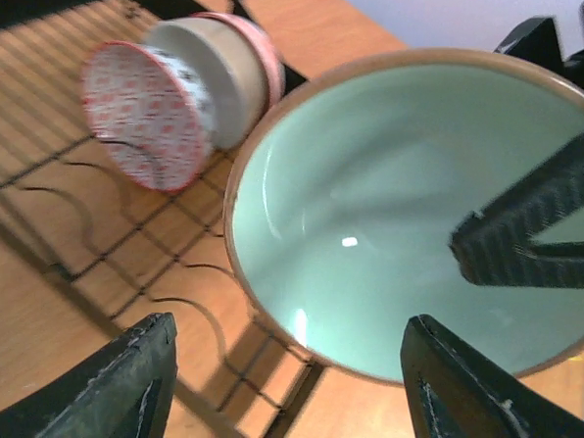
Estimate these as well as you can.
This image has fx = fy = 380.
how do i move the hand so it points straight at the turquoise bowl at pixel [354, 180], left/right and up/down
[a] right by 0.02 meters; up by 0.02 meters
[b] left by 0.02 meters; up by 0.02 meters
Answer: [a]
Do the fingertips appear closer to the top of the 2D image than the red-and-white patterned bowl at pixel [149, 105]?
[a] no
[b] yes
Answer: [a]
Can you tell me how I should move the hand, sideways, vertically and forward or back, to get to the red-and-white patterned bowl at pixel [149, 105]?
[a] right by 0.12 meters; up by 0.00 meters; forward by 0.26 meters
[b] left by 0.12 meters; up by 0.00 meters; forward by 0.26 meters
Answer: [b]
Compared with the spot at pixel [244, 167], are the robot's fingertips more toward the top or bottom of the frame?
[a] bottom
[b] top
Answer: [a]
